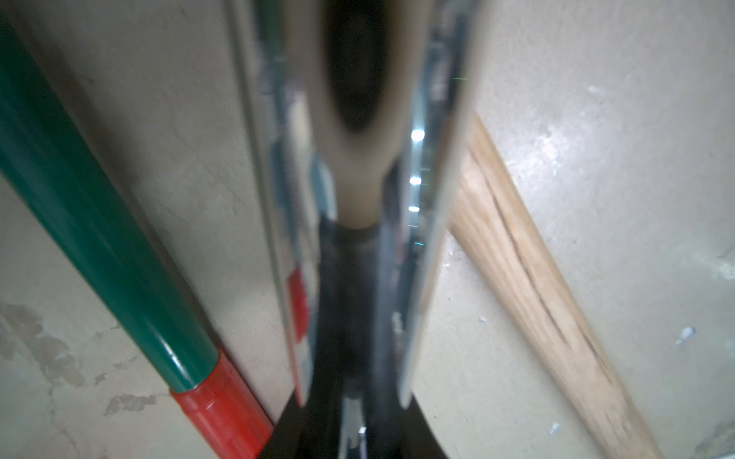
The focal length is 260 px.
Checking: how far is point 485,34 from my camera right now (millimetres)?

82 millimetres

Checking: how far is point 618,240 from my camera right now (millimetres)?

107 millimetres

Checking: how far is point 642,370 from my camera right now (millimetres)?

133 millimetres

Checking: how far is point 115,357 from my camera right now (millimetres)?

145 millimetres

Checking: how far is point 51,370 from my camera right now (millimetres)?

151 millimetres

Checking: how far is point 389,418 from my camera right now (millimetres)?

64 millimetres

